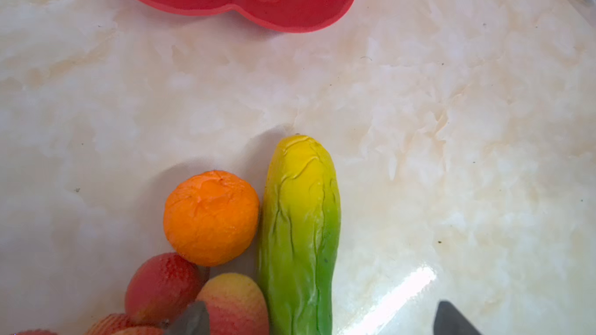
If I want to set a napkin beside the green-yellow oblong fruit seen at (300,251) on the side away from the orange tangerine seen at (210,217), which side of the green-yellow oblong fruit seen at (300,251) is that in the image, right or left?
[1] left [2] right
[2] right
Measuring the gap starting at the orange tangerine seen at (210,217) and ending at the gripper, which direction would the ruler point, from the camera's view, right or left?
[1] left [2] right
[2] right
